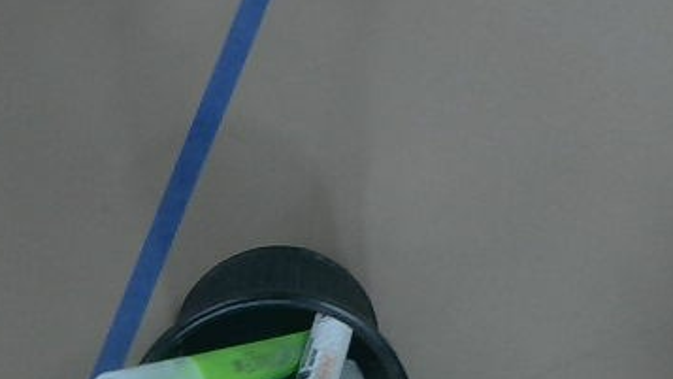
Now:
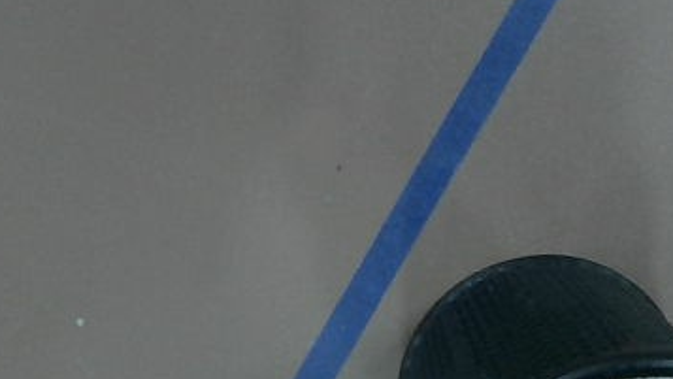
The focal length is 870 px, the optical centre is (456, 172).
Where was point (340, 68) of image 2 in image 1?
[101, 139]
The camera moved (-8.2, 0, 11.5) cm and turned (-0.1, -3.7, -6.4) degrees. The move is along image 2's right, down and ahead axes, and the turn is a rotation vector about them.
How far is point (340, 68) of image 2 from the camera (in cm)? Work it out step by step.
In image 1: (101, 139)
Lens distortion: small
Without the rotation = (101, 139) rotated by (0.1, 3.7, 6.4) degrees = (171, 103)
Parallax in x = 171 - 340 = -169 px
Pixels from centre = 171 - 456 = -285 px
Depth = (focal length · move right - pixels from centre · move ahead) / parallax = (870 · (-8.2) - (-285) · 11.5) / (-169) = (-7134 - (-3277.5)) / (-169) = -3856.5 / (-169) = 22.8 cm
